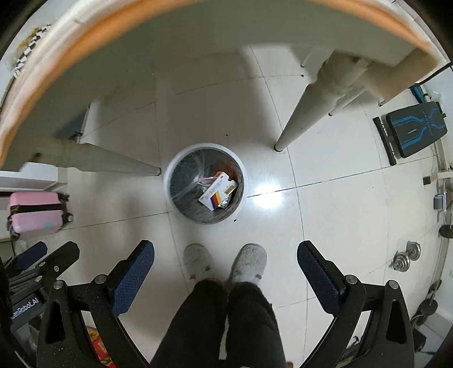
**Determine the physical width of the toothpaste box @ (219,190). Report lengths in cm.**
Roughly 6.8 cm

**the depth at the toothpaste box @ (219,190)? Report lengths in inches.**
Roughly 22.8 in

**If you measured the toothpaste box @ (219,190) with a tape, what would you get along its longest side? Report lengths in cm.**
Roughly 12.4 cm

